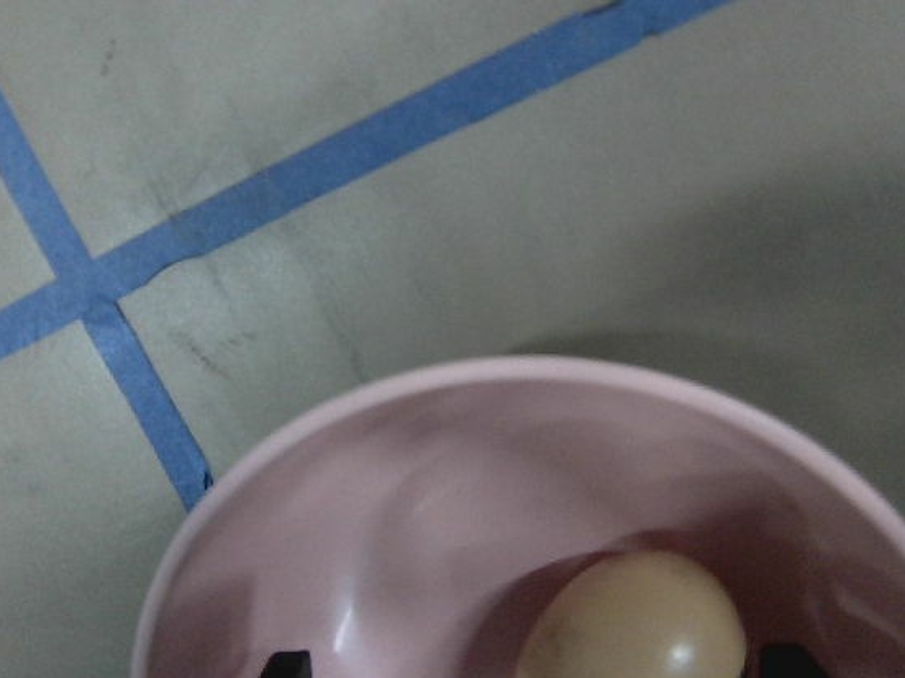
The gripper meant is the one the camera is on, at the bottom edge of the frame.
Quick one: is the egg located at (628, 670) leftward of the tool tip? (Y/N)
N
